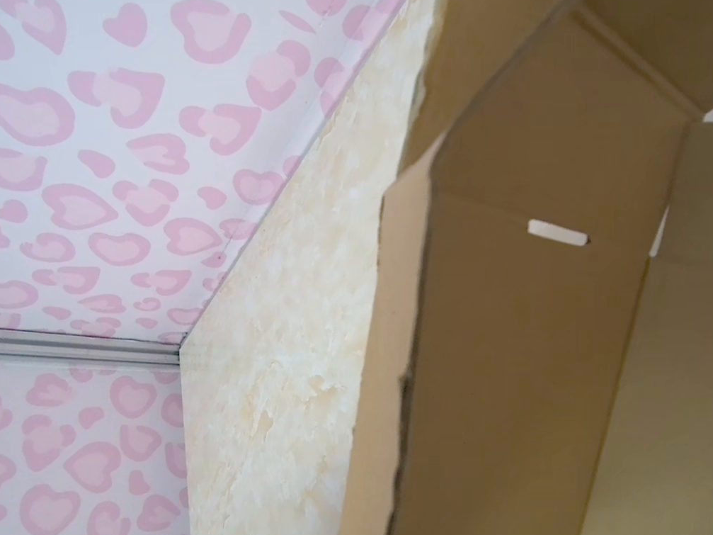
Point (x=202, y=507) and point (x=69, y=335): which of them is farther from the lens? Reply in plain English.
Depth comparison of point (x=202, y=507) and point (x=69, y=335): the farther is point (x=69, y=335).
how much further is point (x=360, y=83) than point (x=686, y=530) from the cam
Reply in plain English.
In this image, point (x=360, y=83) is behind point (x=686, y=530) by roughly 30.8 centimeters.
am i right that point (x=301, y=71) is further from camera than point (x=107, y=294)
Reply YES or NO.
NO
